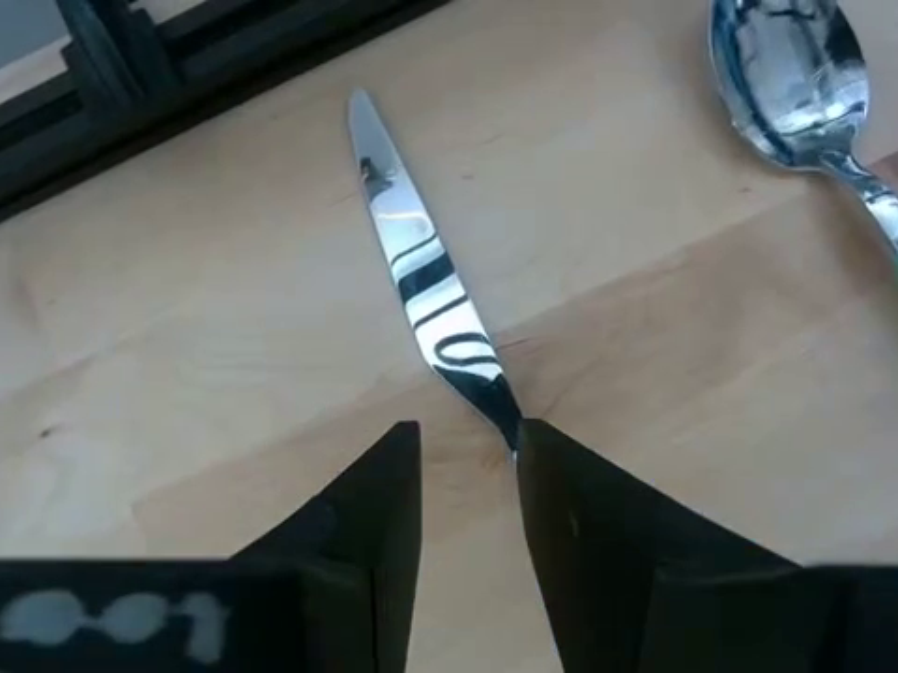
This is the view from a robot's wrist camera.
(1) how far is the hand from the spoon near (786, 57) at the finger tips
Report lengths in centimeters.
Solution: 12.9
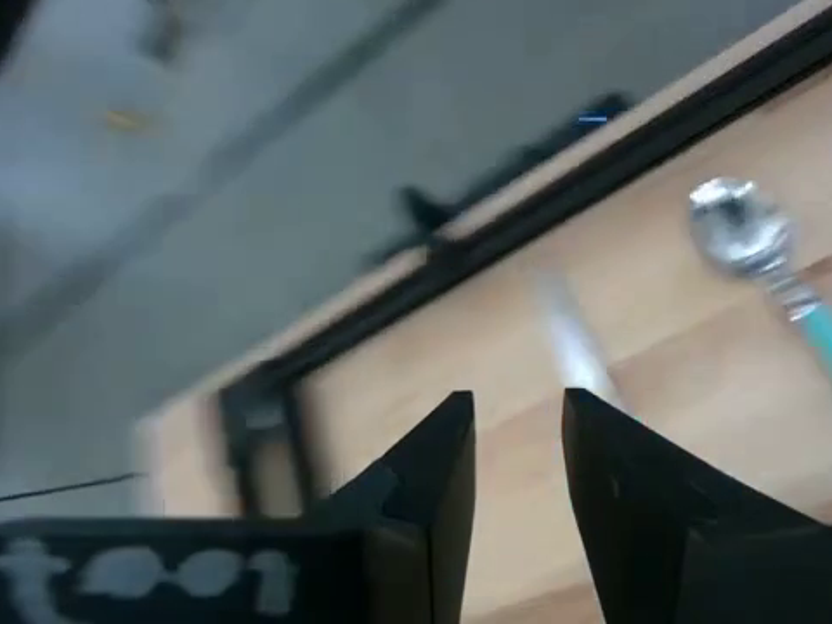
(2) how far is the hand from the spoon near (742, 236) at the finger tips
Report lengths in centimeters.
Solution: 24.3
